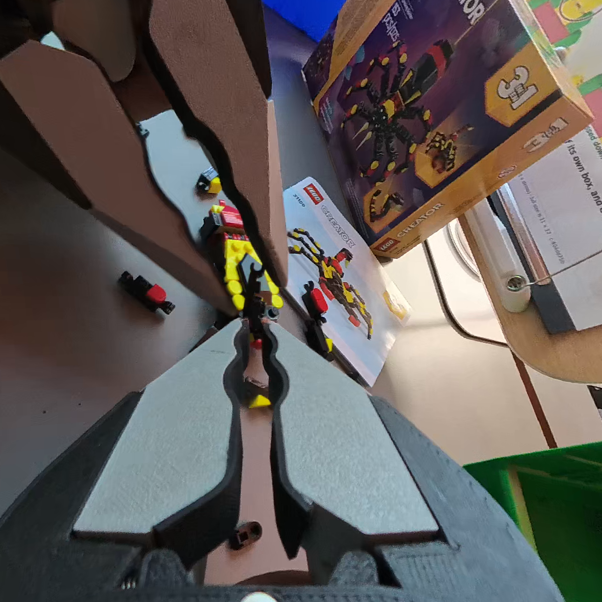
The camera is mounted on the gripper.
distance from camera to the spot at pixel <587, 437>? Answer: 43.7 centimeters
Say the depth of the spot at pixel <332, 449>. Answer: 7.7 centimeters
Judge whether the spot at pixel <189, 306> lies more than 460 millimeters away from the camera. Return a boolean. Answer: false
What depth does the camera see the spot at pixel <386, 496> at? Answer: 6.8 centimeters
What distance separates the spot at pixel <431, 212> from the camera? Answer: 29.1 centimeters
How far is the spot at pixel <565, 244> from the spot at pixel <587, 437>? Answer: 27.4 centimeters
